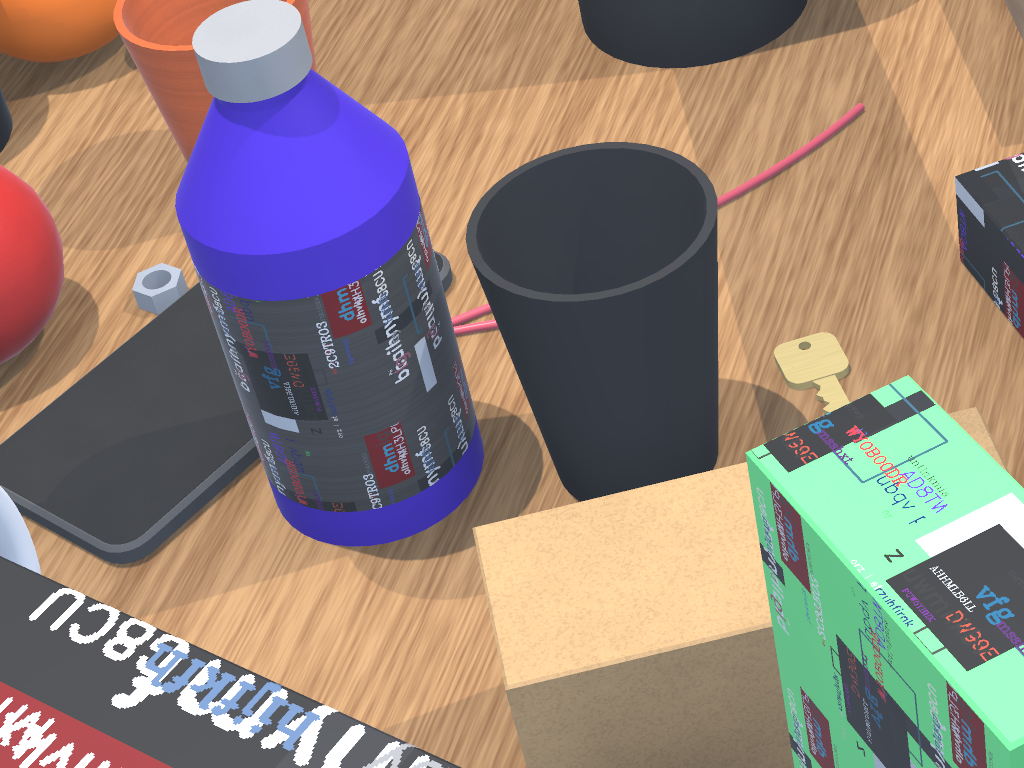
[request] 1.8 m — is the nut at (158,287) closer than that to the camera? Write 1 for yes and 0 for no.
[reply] 1
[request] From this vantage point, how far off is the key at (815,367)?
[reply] about 0.723 m
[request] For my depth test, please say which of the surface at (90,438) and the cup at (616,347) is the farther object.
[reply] the surface at (90,438)
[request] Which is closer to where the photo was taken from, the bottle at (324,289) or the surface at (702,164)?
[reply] the bottle at (324,289)
